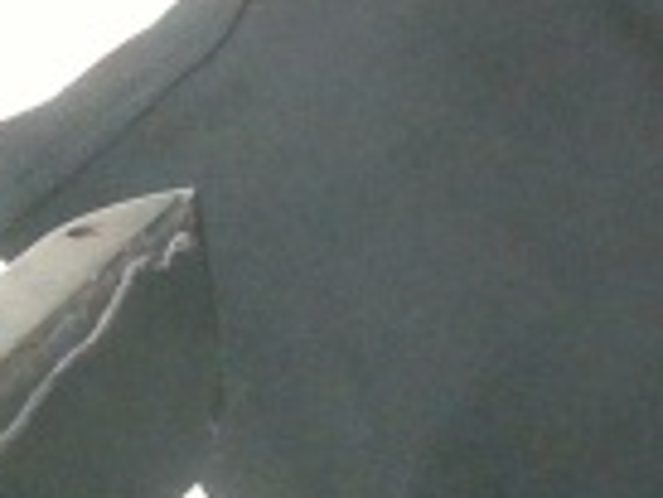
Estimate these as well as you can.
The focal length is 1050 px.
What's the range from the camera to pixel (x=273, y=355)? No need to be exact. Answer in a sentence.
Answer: From the look of it, pixel (x=273, y=355) is 16cm from the camera.
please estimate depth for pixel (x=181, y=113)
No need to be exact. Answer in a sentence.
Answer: The camera is separated from pixel (x=181, y=113) by 19cm.
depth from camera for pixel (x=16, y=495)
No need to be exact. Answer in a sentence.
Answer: In this image, the depth of pixel (x=16, y=495) is roughly 7cm.
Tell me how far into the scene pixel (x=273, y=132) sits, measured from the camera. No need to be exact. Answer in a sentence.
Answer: Measured from the camera, pixel (x=273, y=132) is 18cm away.
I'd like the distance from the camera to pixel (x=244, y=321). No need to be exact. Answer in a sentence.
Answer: The scene depth at pixel (x=244, y=321) is 16cm.
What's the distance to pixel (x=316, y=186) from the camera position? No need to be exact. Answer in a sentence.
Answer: The camera is separated from pixel (x=316, y=186) by 17cm.
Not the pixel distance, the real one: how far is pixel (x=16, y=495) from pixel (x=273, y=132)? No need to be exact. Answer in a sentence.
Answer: The real-world distance between pixel (x=16, y=495) and pixel (x=273, y=132) is approximately 11cm.
